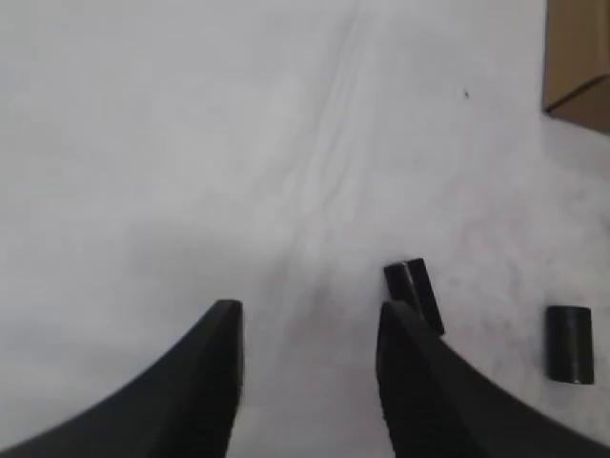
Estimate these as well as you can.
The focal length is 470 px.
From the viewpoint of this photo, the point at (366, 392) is 199 mm away.
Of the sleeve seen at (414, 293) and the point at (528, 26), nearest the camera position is the sleeve seen at (414, 293).
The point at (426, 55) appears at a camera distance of 252 mm.
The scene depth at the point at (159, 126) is 212 mm.
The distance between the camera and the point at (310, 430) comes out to 191 mm.
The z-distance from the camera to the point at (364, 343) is 205 mm.
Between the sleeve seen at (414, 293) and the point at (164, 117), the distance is 135 mm.
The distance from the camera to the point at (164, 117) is 213 mm.
